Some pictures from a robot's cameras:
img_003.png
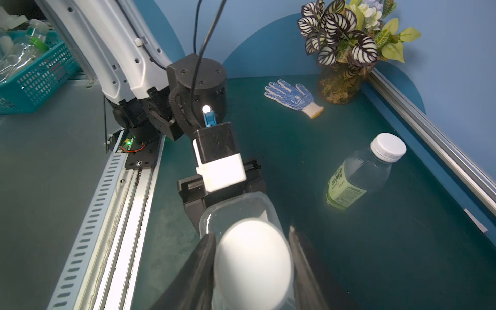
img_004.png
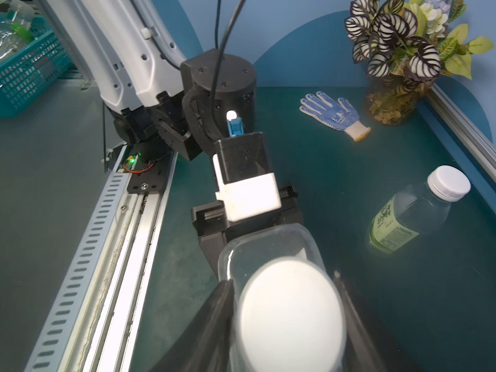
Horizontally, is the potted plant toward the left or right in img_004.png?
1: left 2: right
2: right

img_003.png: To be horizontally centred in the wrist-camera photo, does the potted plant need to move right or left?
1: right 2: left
2: left

